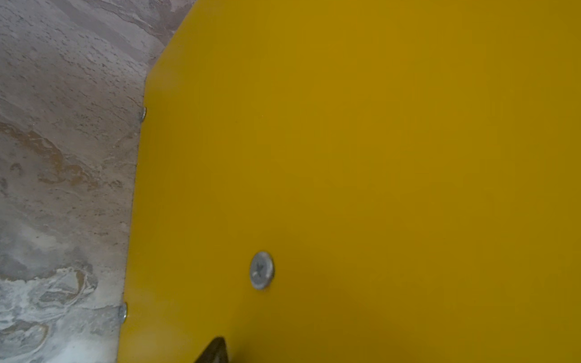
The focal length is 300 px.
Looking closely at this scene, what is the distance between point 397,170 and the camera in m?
0.066

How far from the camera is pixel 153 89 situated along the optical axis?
21.9 centimetres

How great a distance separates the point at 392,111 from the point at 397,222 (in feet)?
0.081

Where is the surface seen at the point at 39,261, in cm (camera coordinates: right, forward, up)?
(-13.2, 17.5, -4.0)

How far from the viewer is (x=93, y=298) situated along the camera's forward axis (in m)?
0.184

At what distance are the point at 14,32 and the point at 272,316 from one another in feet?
0.769

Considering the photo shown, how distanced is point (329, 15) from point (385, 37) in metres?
0.026

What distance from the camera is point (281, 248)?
0.091m

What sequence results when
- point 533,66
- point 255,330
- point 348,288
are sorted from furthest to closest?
point 255,330
point 348,288
point 533,66

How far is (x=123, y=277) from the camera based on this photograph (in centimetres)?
19.7

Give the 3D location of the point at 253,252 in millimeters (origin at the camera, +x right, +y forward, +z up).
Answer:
(-11, 101, -22)

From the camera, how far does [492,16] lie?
56 millimetres

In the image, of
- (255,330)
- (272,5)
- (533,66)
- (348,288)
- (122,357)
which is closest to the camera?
(533,66)

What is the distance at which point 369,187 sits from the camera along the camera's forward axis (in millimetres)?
71

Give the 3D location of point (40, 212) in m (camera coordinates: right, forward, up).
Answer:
(-0.137, 0.182, -0.016)

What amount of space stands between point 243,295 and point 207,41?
0.123 metres

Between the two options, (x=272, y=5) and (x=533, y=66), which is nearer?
(x=533, y=66)

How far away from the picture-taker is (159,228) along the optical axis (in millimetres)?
166

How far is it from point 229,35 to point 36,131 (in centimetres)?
13.5

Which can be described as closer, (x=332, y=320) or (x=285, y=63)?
(x=332, y=320)

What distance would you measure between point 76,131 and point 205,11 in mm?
112

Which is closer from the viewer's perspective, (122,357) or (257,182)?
(257,182)

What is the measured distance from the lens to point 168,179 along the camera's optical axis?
16.8 centimetres
